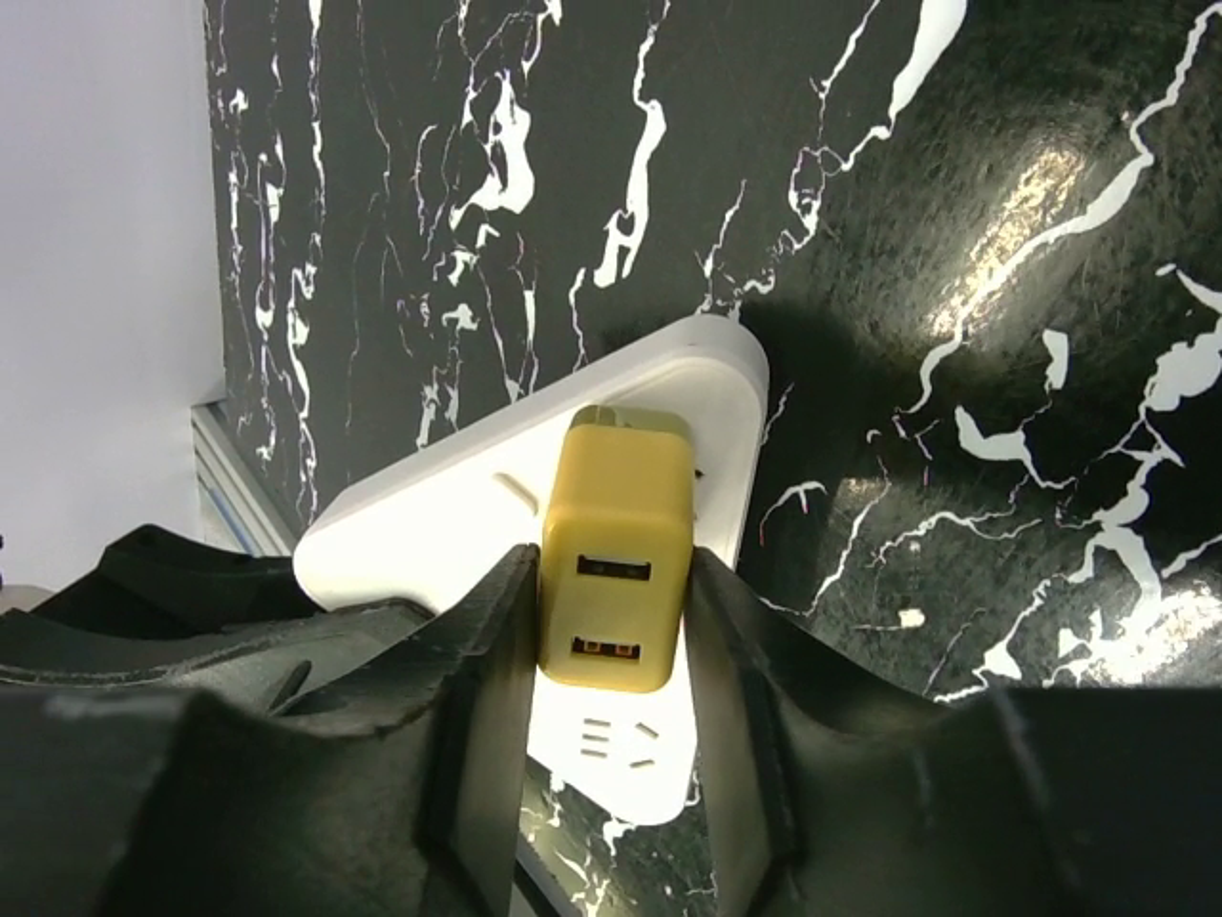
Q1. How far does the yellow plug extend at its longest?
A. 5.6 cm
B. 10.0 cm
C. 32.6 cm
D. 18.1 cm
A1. A

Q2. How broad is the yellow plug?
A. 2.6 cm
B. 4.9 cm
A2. A

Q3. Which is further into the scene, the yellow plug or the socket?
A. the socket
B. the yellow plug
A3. A

